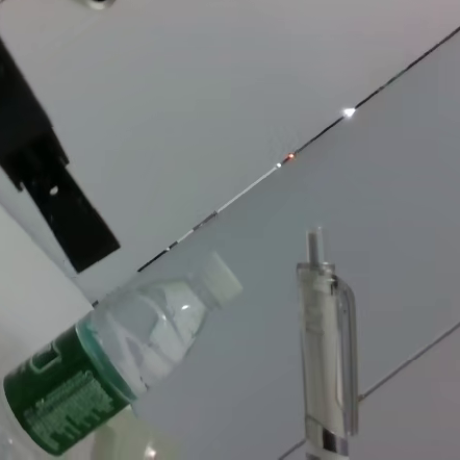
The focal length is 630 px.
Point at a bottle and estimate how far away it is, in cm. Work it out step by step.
Pixel: (128, 342)
Endpoints: (76, 322), (134, 400)
Apparent size = sqrt((134 - 76)^2 + (400 - 322)^2) = 97 px
Physical size: about 5.7 cm
Distance = focal length * physical size / apparent size = 630 * 5.7 / 97 = 37.0 cm
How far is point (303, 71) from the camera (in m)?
0.875
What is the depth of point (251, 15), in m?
0.825
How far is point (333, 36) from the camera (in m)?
0.868
